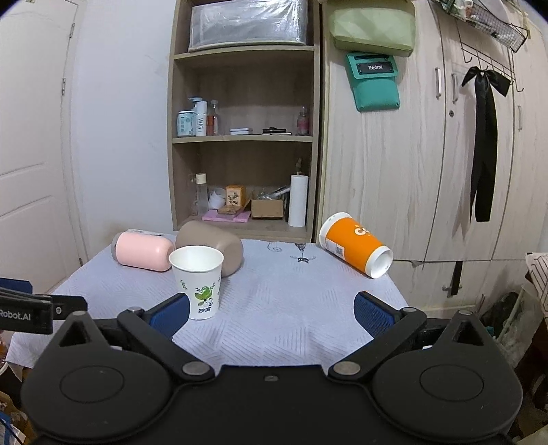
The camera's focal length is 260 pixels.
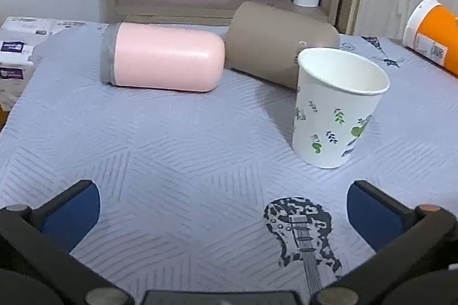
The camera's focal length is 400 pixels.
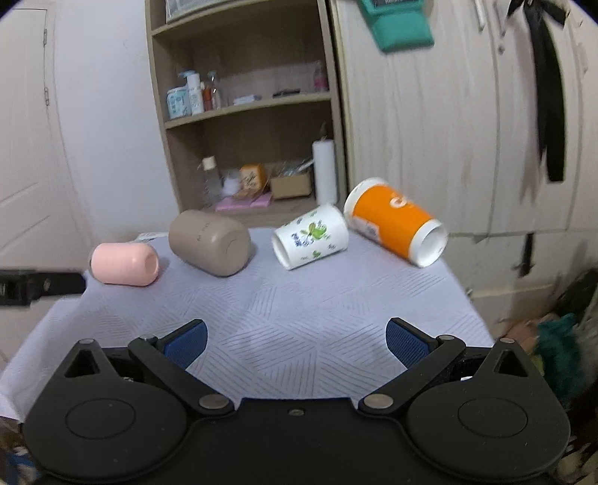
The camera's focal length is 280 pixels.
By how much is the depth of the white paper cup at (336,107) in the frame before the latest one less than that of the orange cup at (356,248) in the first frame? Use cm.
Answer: 15.5
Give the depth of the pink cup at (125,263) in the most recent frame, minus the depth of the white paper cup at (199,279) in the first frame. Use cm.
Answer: 4.6
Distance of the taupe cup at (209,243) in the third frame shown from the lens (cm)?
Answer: 31.5
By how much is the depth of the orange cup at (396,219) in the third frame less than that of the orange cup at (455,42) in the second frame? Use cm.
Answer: 12.2
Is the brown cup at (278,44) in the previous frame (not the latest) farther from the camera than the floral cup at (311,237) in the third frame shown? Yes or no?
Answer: Yes.
